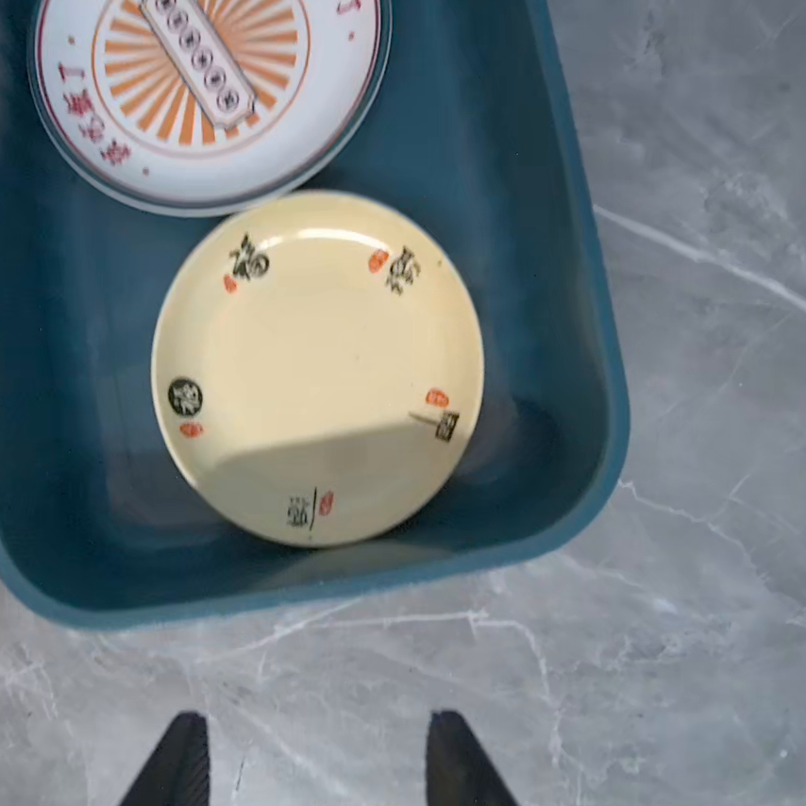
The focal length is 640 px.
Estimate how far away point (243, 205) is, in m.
0.290
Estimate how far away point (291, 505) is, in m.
0.293
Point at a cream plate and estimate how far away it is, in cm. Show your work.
Position in the image: (319, 368)
Endpoints: (160, 427), (477, 314)
Size in the image = sqrt((477 - 160)**2 + (427 - 314)**2) = 337 px
True size ~ 15.2 cm
Distance = focal length * true size / size in the image = 640 * 15.2 / 337 = 28.9 cm
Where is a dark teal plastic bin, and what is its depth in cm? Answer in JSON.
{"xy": [38, 382], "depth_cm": 28.5}
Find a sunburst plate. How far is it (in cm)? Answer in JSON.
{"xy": [210, 35], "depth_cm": 31.5}
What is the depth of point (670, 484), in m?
0.297
